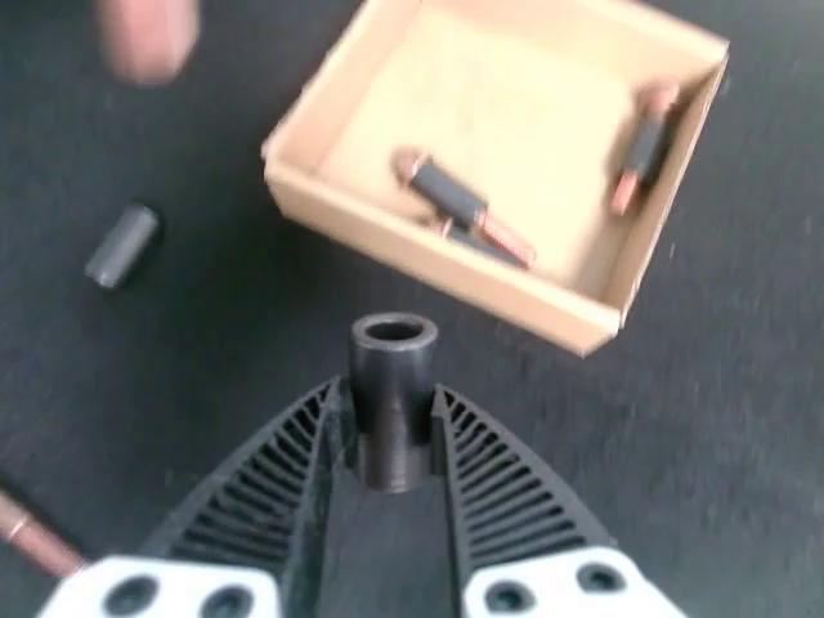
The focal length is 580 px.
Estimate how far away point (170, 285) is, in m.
0.254
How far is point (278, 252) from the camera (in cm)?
26.4
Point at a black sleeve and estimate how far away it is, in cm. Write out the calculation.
Pixel: (393, 399)
Edges: (384, 490), (395, 312)
Size in pixels = √((395 − 384)² + (490 − 312)²) = 178 px
True size ≈ 4.0 cm
Depth = focal length × true size ÷ size in pixels = 580 × 4.0 ÷ 178 = 13.0 cm
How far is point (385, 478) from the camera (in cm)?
13.0
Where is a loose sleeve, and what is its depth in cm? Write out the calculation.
Pixel: (122, 243)
Edges: (97, 285), (154, 207)
Size in pixels = √((154 − 97)² + (285 − 207)²) = 97 px
True size ≈ 4.4 cm
Depth = focal length × true size ÷ size in pixels = 580 × 4.4 ÷ 97 = 26.3 cm
